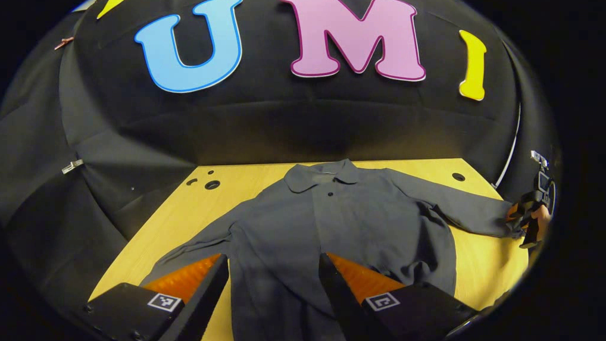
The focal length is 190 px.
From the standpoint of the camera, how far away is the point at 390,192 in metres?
0.442

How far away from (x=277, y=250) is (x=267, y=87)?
1.391ft

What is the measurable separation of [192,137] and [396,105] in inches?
25.04

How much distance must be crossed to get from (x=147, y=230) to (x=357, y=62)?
0.731 metres

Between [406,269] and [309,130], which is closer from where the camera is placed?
[406,269]

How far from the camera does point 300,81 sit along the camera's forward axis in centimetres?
42.2

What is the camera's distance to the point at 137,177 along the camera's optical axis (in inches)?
21.66

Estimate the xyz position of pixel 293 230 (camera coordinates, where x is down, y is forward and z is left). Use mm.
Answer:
(138, 369, 17)

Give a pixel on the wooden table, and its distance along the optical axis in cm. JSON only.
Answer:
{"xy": [172, 216], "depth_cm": 42.4}

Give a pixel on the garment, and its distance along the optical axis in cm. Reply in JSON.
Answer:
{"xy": [333, 234], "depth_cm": 35.5}

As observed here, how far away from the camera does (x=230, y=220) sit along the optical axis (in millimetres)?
397

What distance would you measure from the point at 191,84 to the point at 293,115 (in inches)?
11.86

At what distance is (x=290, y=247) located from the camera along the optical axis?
1.086ft

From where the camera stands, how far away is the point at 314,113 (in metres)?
0.492

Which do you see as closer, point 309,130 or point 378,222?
point 378,222

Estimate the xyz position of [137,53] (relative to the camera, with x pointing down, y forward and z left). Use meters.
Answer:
(-0.414, 0.295, 0.472)

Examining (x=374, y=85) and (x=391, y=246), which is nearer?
(x=391, y=246)

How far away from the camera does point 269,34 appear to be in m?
0.328

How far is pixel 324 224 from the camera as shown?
382mm
